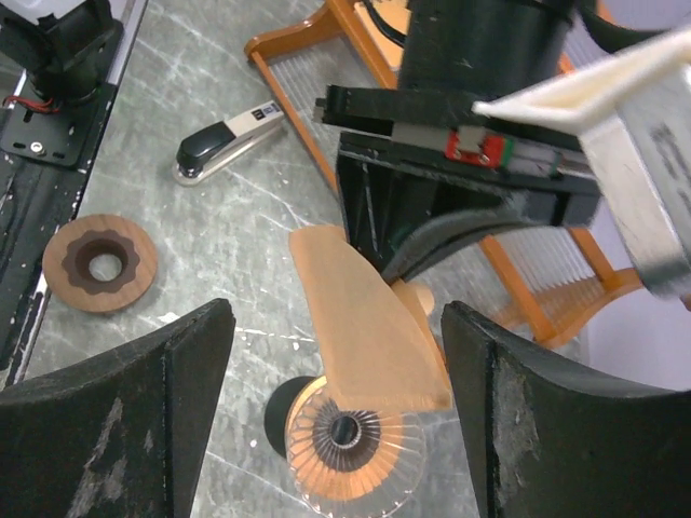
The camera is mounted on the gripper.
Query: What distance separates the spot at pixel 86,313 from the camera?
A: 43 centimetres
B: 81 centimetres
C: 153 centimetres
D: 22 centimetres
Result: A: 43 centimetres
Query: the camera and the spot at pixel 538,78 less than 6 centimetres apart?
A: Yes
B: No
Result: B: No
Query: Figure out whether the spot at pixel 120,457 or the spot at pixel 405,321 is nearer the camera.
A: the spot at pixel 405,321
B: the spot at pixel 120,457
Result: B: the spot at pixel 120,457
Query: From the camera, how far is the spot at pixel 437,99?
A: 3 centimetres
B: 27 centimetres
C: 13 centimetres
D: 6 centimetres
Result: C: 13 centimetres
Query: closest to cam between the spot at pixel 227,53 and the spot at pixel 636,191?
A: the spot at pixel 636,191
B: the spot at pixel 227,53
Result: A: the spot at pixel 636,191
